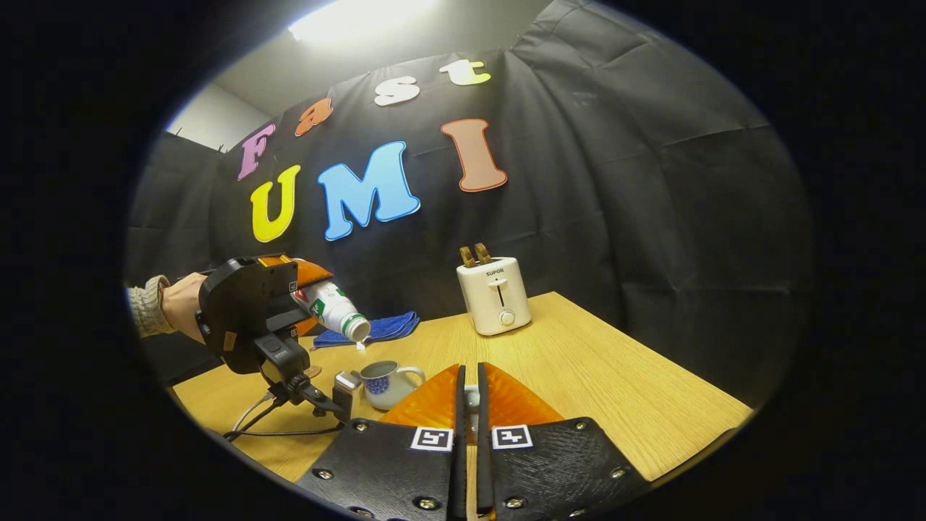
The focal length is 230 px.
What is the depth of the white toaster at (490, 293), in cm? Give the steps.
Real span ≈ 11.9 cm
Edges: (465, 301), (523, 285)
Apparent span = √((523 − 465)² + (301 − 285)²) = 60 px
Distance = focal length × real span / apparent span = 230 × 11.9 / 60 = 45.6 cm
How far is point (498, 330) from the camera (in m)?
0.437
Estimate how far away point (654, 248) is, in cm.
44.4
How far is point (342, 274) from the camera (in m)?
0.680
